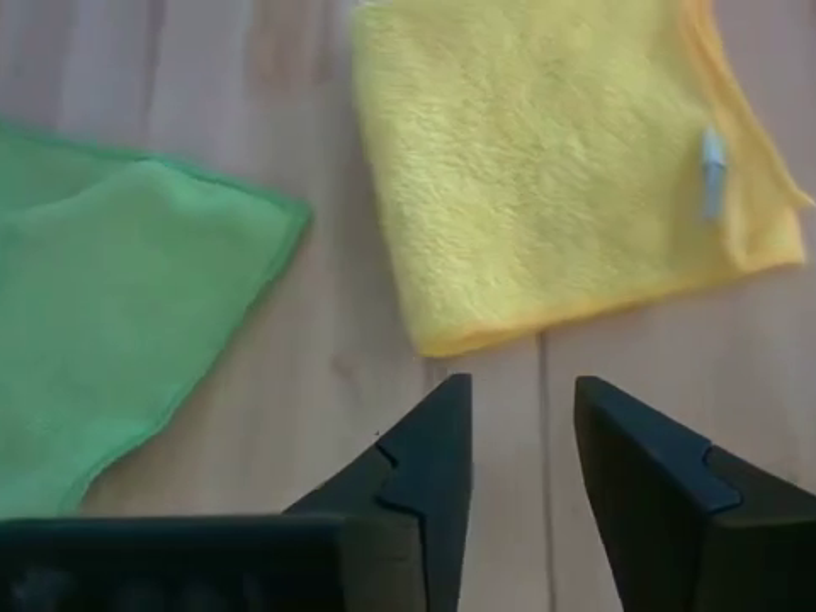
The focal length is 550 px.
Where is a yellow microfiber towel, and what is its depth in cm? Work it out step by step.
Position in the image: (592, 194)
Endpoints: (377, 187), (744, 96)
Apparent size = sqrt((744 - 377)**2 + (187 - 96)**2) = 378 px
Actual size ~ 14.5 cm
Depth = focal length * actual size / apparent size = 550 * 14.5 / 378 = 21.1 cm
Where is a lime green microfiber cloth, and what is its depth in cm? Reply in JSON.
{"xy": [116, 252], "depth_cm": 23.1}
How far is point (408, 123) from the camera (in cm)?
21.9
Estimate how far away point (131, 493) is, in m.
0.21
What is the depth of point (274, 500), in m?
0.20
